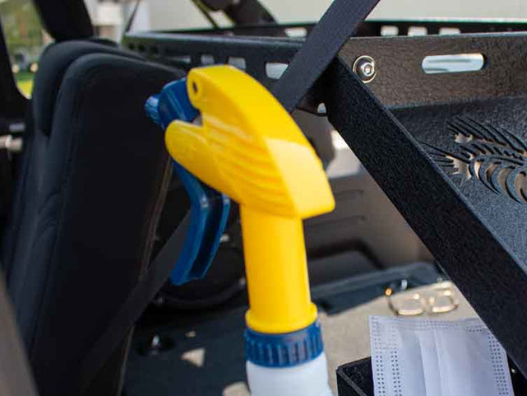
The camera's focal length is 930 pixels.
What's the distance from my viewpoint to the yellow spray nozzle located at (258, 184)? 15.5 in
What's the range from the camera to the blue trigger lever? 18.4 in
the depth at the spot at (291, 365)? 16.5 in
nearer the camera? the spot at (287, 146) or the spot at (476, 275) the spot at (287, 146)
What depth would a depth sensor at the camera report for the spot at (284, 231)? 15.9 in
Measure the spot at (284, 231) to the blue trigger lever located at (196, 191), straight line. 3.3 in
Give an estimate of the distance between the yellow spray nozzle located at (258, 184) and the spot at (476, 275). 5.7 in
